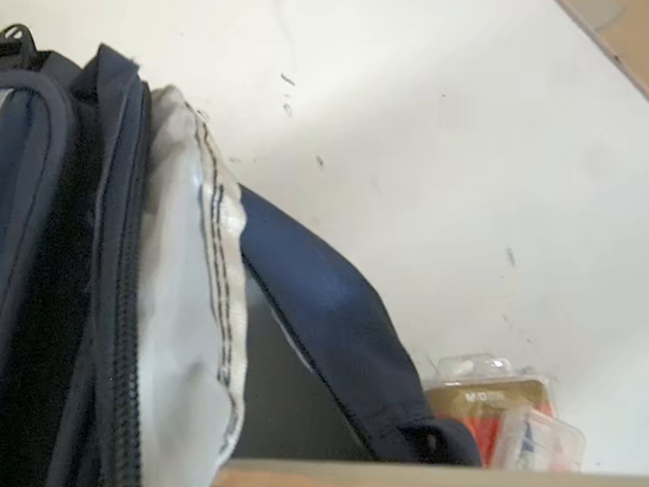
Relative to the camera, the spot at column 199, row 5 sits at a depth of 45.2 centimetres.
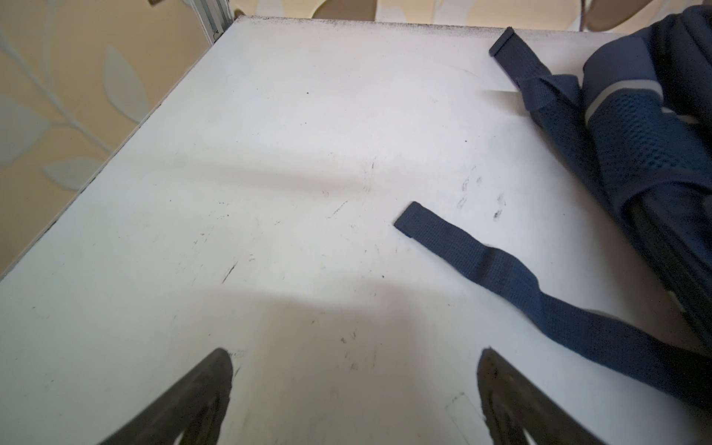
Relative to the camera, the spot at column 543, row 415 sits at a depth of 6.3 centimetres.
